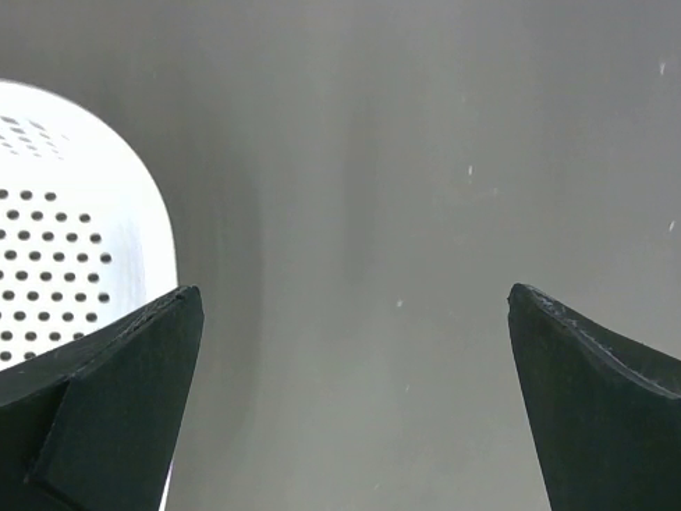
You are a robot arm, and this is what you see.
Prompt: depth check: the surface at [244, 400] vs the surface at [100, 432], which is farther
(A) the surface at [100, 432] (B) the surface at [244, 400]
Response: B

Prompt: Report the depth value at the surface at [357, 21].
(A) 15cm (B) 7cm (C) 32cm
Response: C

Prompt: Would you say the surface at [17, 52] lies more than 70cm from where the camera is?
(A) Yes (B) No
Response: B

